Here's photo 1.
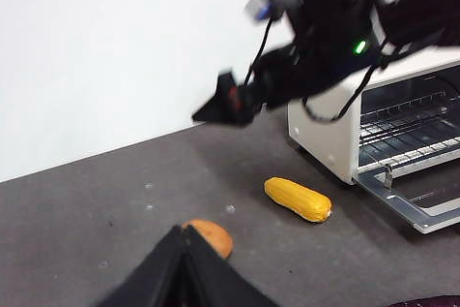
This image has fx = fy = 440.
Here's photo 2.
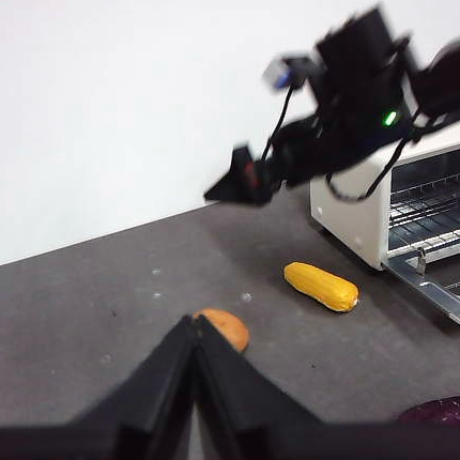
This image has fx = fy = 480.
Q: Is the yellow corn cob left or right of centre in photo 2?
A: right
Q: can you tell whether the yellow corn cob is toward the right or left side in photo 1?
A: right
